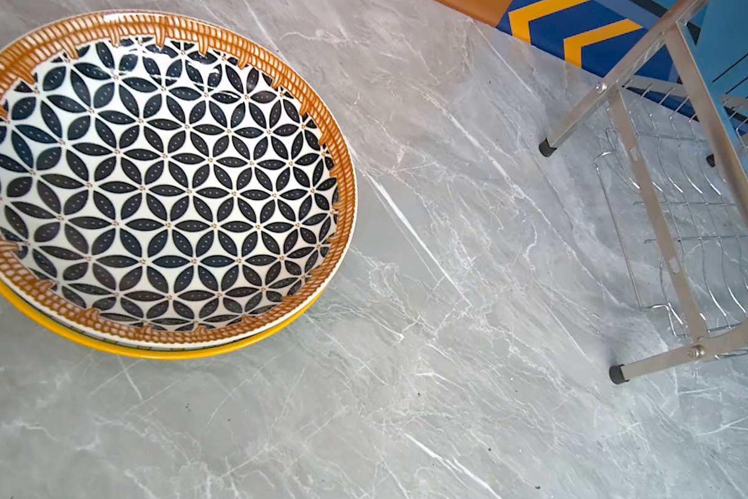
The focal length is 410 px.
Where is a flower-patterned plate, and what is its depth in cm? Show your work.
Location: (152, 180)
Endpoints: (152, 12), (152, 357)
Size in the image = 357 - 12 = 345 px
Actual size: about 20.6 cm
Depth = focal length * actual size / size in the image = 410 * 20.6 / 345 = 24.5 cm
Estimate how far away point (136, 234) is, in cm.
25.0
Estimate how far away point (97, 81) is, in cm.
25.5
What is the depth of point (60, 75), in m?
0.241
